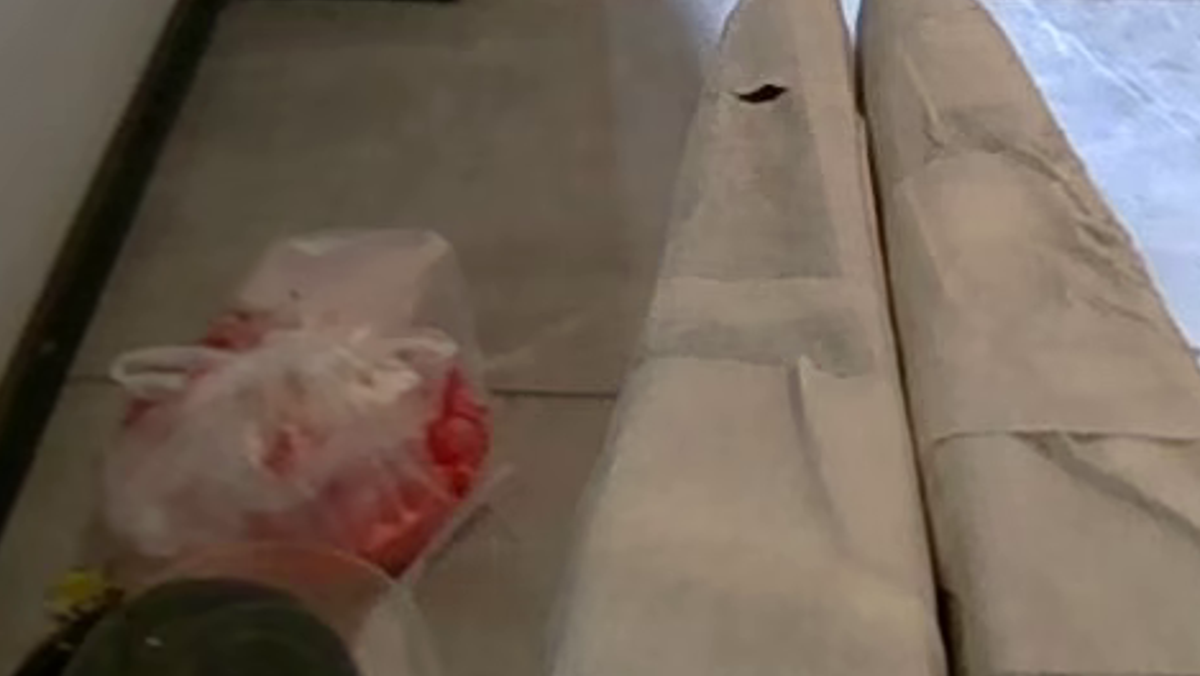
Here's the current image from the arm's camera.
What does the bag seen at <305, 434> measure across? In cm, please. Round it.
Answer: About 18cm.
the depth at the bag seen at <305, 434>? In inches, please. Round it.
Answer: Depth: 32in.
